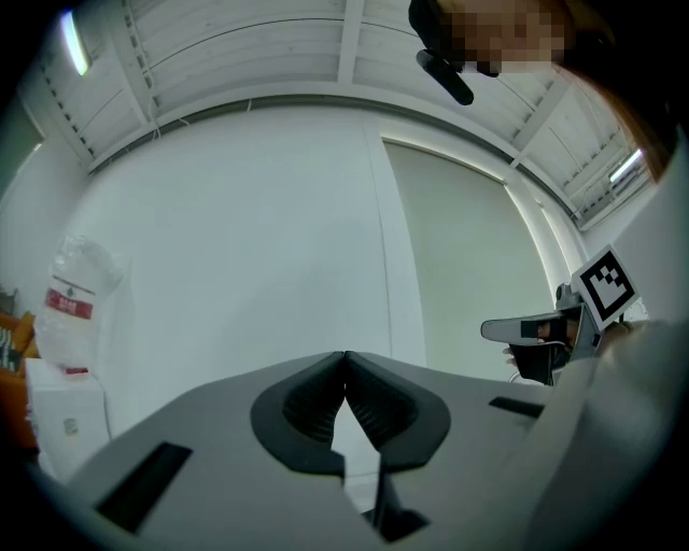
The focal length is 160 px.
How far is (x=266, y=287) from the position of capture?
0.401 m

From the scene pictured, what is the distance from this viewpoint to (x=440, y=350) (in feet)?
1.744

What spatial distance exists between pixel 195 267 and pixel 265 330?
12.52 inches

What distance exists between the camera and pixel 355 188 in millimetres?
580

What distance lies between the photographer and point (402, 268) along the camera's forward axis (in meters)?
0.469

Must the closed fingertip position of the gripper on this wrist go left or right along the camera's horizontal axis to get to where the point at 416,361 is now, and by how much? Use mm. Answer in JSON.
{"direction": "right", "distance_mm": 179}

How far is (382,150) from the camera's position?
0.750 metres

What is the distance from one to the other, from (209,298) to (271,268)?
0.201 meters

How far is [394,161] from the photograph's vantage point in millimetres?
996

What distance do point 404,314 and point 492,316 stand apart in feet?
1.966

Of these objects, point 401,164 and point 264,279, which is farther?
point 401,164

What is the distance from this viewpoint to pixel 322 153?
26.34 inches

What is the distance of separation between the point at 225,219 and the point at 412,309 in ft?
2.199

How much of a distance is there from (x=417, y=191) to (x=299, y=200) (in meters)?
0.747

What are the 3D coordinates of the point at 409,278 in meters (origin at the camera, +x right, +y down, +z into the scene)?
(0.194, 0.012, 0.461)

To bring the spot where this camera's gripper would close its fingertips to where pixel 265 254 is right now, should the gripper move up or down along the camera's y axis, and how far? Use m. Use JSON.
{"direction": "up", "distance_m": 0.110}

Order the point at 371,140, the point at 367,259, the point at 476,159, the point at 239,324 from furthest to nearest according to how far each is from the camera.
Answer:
the point at 476,159, the point at 371,140, the point at 367,259, the point at 239,324

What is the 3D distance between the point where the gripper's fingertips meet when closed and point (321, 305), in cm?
29.9

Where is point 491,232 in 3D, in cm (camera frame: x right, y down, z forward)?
(99.5, -27.9, 85.9)

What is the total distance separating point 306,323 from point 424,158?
4.928ft

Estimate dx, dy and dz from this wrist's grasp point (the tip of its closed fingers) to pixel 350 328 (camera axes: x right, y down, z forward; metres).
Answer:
(0.007, 0.081, 0.276)

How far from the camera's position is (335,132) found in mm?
788

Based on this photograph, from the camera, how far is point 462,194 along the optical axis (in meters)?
0.971

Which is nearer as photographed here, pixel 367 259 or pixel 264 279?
pixel 264 279

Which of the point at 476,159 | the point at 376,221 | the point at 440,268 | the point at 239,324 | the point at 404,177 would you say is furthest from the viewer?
the point at 476,159

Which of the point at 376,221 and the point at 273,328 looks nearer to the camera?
the point at 273,328

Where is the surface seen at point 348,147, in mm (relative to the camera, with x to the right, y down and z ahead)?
(21, -652, 714)
